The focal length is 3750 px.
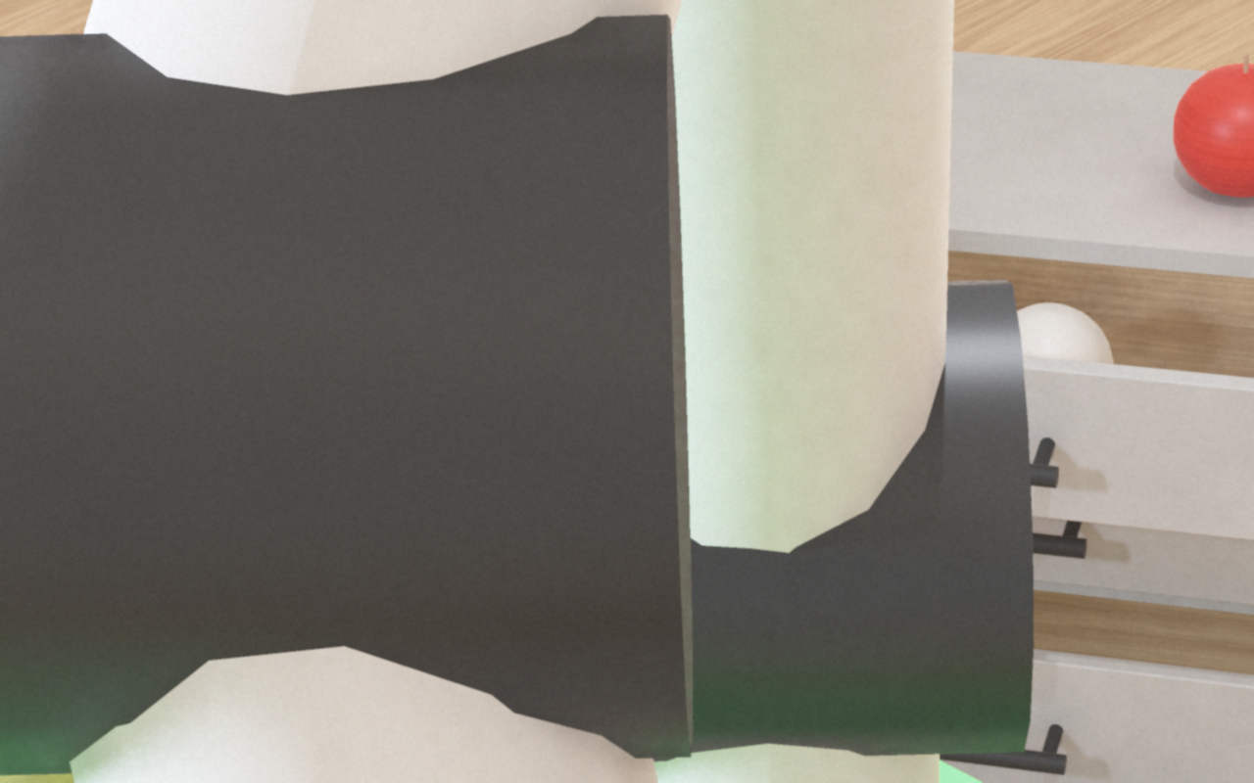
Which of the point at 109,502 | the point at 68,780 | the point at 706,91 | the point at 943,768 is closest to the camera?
the point at 109,502

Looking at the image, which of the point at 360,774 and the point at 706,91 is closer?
the point at 360,774

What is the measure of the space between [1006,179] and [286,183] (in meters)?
1.637

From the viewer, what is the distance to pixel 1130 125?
2.040 meters

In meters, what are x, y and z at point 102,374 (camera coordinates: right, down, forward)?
(-0.051, -0.002, 0.368)

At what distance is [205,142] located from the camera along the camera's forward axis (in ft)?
1.238

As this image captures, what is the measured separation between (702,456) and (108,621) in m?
0.220

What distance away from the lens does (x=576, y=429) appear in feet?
1.203

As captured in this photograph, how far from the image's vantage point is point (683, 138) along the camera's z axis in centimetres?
53.8

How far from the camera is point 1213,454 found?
6.053ft

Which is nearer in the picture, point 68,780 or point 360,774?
point 360,774

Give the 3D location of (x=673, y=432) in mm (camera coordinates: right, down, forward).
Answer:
(5, 4, 366)

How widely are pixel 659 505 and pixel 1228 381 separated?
1.488 metres

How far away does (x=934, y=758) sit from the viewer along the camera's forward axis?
0.654 m

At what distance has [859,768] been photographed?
634 millimetres

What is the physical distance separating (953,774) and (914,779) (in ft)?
0.827

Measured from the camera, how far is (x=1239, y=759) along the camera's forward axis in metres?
1.985

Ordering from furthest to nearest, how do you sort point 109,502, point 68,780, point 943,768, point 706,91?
point 943,768, point 68,780, point 706,91, point 109,502

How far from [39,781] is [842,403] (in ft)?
0.916

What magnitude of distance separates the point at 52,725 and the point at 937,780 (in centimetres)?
29.7

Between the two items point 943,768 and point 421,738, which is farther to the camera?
point 943,768

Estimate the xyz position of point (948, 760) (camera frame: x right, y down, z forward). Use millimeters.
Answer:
(175, 201, 2037)

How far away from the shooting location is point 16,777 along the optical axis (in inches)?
31.26
